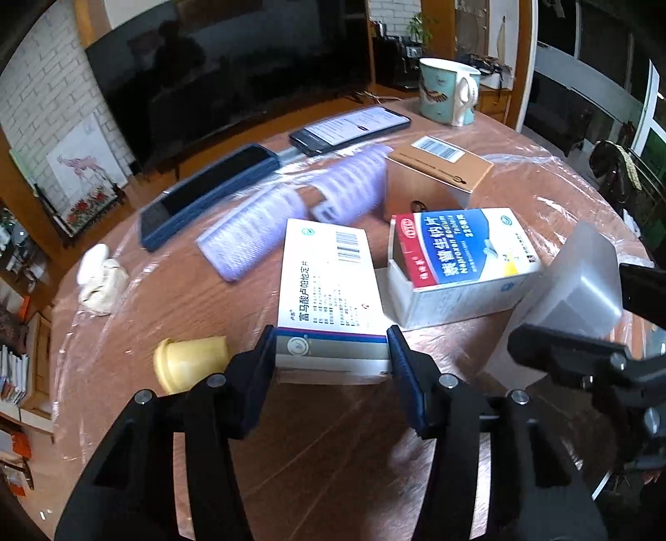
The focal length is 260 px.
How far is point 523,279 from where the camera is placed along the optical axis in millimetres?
101

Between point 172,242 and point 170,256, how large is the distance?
0.057ft

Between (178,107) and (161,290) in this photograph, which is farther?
(178,107)

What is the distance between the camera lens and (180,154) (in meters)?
0.948

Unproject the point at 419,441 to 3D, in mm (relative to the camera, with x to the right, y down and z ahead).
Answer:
(45, 85, 102)

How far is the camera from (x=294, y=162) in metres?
0.241

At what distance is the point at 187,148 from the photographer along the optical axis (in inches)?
37.43

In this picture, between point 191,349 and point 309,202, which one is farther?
point 309,202

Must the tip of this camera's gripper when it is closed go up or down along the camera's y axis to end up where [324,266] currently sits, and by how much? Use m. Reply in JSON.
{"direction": "up", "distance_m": 0.038}

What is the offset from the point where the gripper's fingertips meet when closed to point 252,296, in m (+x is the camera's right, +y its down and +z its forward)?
(-0.051, -0.019, 0.032)

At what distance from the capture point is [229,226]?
15.1 cm

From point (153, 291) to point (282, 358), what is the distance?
152 millimetres

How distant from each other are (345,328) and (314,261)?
0.132 feet

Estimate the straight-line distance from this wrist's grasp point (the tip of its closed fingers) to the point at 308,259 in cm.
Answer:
4.3

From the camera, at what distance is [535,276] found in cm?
10.0

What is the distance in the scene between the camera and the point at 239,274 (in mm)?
153

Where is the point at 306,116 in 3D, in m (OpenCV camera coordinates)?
(-0.109, -0.717, 1.022)

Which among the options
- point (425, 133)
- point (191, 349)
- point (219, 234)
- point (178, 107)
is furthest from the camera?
point (178, 107)

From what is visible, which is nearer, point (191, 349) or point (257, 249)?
point (191, 349)

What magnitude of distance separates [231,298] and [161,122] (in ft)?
3.484

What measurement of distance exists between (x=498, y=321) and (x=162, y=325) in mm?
229

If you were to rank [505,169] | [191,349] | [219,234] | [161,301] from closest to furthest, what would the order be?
[191,349] → [219,234] → [161,301] → [505,169]

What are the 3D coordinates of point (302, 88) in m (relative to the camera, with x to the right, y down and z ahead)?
(-0.131, -0.867, 0.976)

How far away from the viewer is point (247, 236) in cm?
14.7

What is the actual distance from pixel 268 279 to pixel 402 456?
0.135m

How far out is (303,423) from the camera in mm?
115

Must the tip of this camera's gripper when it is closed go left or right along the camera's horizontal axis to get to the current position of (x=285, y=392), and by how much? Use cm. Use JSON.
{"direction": "left", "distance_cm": 2.4}
